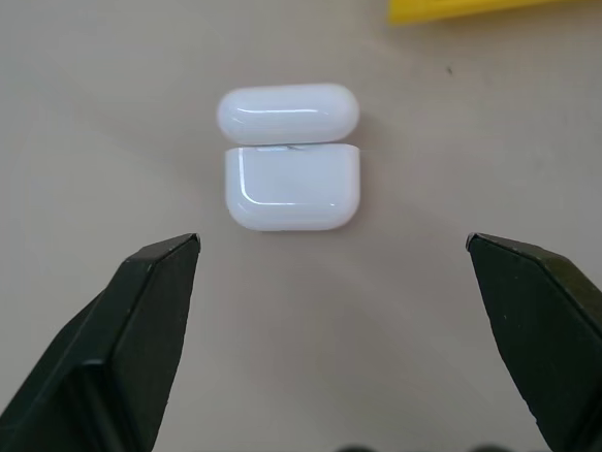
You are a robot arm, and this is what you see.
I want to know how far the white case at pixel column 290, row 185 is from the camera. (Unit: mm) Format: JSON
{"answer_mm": 141}

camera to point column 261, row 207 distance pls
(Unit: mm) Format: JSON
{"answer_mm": 142}

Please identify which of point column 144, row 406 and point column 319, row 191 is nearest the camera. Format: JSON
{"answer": "point column 144, row 406"}

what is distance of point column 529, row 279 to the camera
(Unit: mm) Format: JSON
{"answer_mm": 78}

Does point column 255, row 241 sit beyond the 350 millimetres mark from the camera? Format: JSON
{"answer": false}

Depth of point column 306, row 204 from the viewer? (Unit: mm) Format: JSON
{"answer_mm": 140}

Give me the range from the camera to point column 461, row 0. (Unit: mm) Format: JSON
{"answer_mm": 127}

